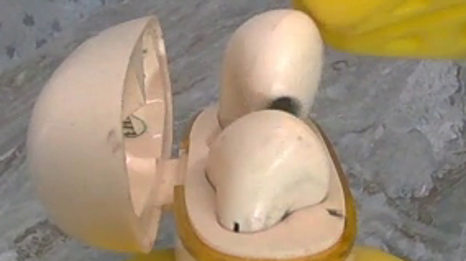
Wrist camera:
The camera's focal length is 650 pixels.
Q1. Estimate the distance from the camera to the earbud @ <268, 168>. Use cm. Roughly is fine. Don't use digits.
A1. Seven centimetres

